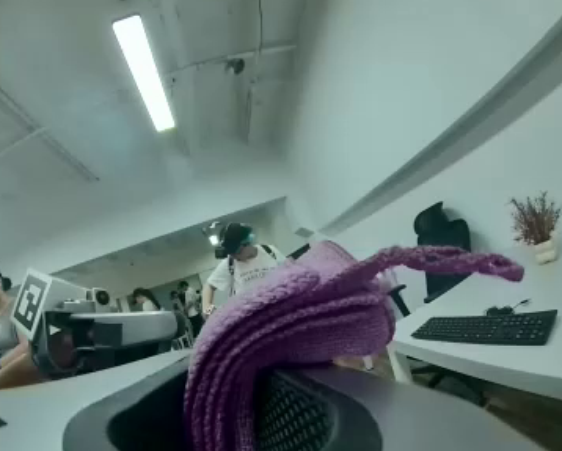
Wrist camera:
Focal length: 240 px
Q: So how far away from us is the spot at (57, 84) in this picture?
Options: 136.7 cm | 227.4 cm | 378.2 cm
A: 136.7 cm
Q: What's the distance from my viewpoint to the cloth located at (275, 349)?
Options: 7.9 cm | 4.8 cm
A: 7.9 cm
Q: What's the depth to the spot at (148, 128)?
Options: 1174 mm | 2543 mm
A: 2543 mm
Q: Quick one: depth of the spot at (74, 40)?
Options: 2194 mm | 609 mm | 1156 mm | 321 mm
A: 1156 mm
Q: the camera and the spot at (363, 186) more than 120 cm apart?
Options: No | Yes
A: Yes
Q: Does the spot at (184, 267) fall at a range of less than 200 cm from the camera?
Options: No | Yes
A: No
